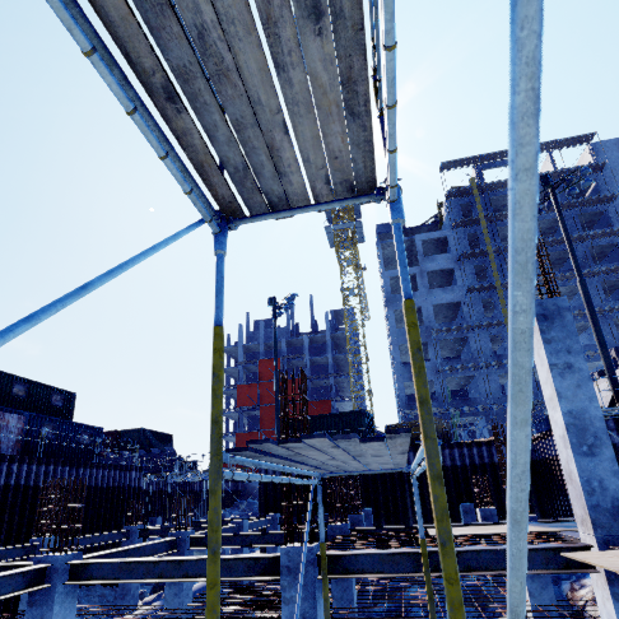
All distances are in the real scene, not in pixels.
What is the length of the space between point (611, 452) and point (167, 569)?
315 inches

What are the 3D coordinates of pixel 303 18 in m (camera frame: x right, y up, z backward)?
(-0.03, 1.49, -2.26)

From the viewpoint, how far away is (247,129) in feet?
9.40

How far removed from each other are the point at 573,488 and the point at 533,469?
17.8 meters

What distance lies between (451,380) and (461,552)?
3848 centimetres

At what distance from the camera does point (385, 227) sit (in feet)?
189

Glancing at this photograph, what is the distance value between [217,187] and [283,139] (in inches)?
27.6

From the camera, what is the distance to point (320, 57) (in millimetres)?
2451

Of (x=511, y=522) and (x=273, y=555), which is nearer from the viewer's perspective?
(x=511, y=522)

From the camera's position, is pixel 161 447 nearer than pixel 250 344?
Yes

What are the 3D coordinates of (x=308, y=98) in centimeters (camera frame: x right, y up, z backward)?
(0, 130, -269)

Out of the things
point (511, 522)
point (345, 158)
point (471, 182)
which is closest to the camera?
point (511, 522)

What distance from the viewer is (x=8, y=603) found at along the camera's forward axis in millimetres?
15652

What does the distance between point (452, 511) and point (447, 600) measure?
22525 millimetres

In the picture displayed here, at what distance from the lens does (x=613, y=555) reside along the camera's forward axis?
4.97 m

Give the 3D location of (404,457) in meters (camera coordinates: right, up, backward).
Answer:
(1.07, -1.68, -4.46)

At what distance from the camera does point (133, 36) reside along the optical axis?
90.2 inches

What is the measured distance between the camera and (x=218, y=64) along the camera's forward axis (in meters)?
2.46

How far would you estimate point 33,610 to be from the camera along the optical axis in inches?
281

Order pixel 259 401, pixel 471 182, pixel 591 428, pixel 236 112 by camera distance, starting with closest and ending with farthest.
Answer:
pixel 236 112
pixel 591 428
pixel 471 182
pixel 259 401

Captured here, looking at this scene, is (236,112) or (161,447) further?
(161,447)

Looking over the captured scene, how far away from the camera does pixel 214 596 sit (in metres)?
2.45

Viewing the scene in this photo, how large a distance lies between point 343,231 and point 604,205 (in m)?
31.9
